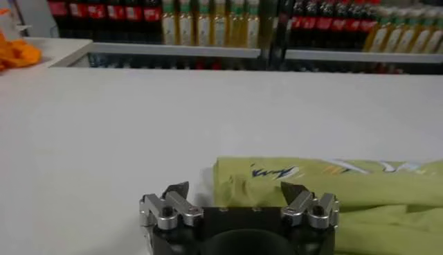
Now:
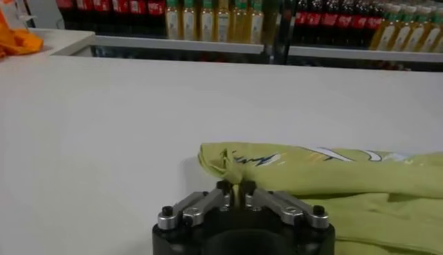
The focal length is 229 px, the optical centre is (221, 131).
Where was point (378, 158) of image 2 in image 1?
[392, 168]
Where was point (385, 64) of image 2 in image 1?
[378, 65]
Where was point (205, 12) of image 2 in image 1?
[201, 17]
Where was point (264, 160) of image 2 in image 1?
[284, 172]
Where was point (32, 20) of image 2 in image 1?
[26, 29]
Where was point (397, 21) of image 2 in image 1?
[389, 23]
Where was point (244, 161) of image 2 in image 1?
[265, 173]
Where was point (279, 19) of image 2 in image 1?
[276, 23]
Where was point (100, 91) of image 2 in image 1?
[106, 104]
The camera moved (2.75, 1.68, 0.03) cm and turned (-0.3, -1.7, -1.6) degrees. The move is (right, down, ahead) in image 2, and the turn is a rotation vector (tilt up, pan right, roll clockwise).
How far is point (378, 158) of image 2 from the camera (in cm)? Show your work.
In image 1: (392, 168)
Lens distortion: small
Without the rotation = (392, 168) rotated by (0.3, 1.7, 1.6) degrees = (402, 173)
Parallax in x = 402 - 378 = 24 px
Pixels from centre = 402 - 221 = 181 px
Depth = (focal length × move right - pixels from centre × move ahead) / parallax = (229 × 2.75 - 181 × 0.03) / 24 = (629.75 - 5.43) / 24 = 624.32 / 24 = 26.0 cm
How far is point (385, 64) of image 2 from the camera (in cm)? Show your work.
In image 1: (378, 65)
Lens distortion: small
Without the rotation = (378, 65) rotated by (0.3, 1.7, 1.6) degrees = (390, 67)
Parallax in x = 390 - 385 = 5 px, too small to triangulate
Estimated depth ≈ 130.3 cm
